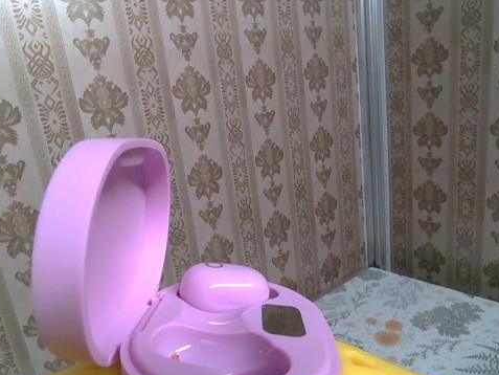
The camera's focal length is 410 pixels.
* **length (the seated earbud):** 0.8 in
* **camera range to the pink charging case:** 2.9 in
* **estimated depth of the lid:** 3.1 in
